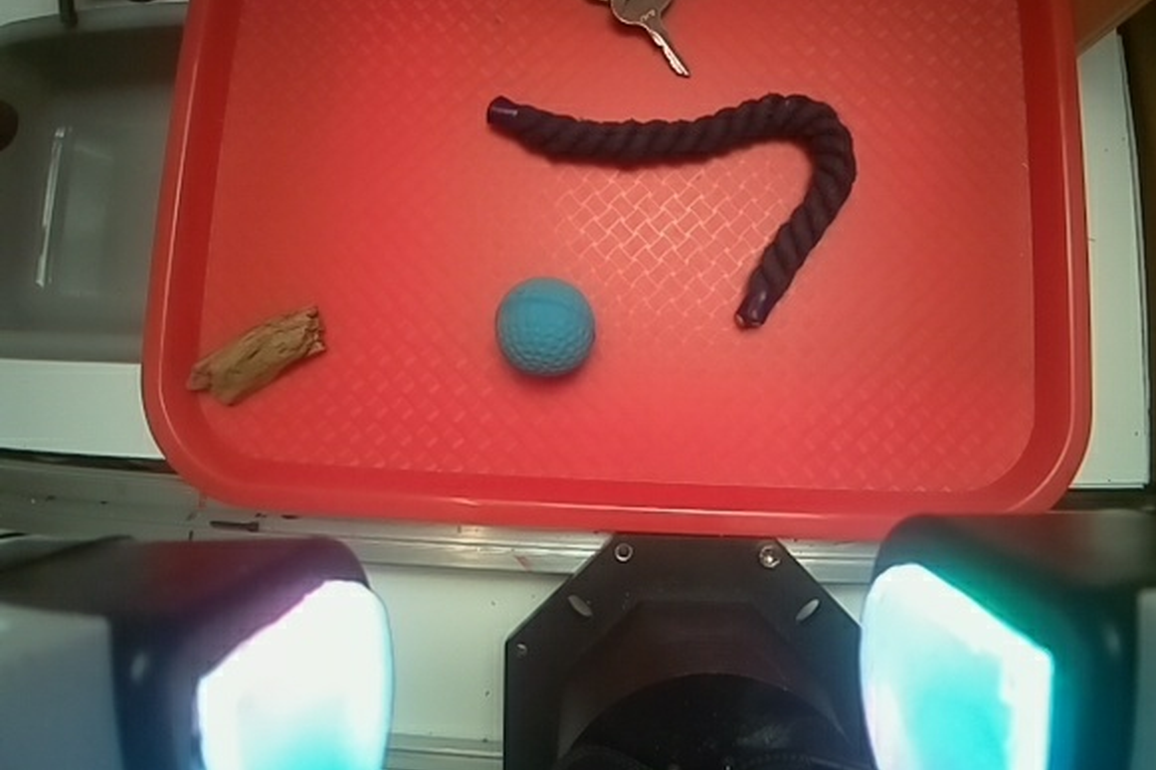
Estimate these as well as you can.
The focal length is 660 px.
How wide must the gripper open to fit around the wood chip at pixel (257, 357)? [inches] Around 1.0in, I'd say.
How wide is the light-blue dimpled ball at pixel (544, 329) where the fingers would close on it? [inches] The light-blue dimpled ball at pixel (544, 329): about 1.7in.
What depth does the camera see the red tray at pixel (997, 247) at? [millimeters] I'd estimate 302mm.
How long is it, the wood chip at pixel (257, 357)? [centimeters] It comes to about 6.8cm.
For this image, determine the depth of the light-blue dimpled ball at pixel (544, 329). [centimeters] 27.7cm from the camera.
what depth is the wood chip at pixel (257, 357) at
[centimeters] Approximately 29.4cm.
